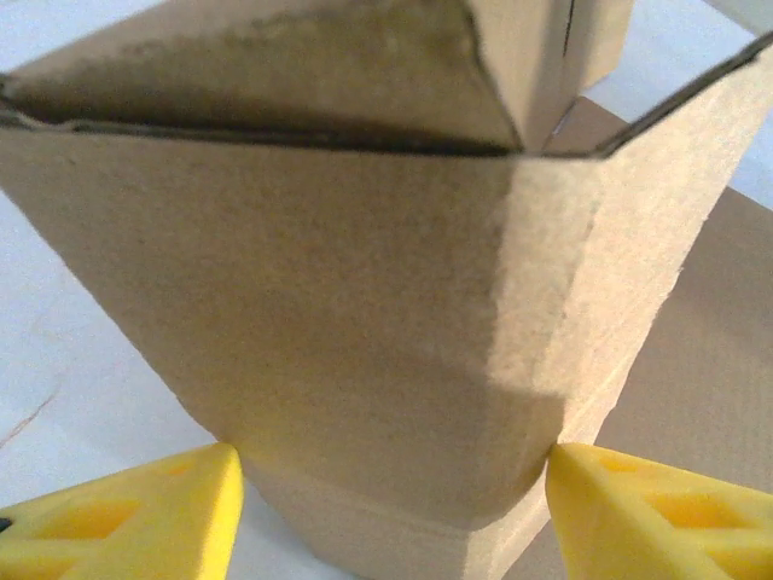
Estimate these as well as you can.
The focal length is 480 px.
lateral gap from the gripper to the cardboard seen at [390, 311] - Left by 1 millimetre
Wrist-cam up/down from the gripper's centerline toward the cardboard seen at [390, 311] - Up
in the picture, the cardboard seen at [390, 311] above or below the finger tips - Above
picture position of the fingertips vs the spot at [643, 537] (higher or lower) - Higher
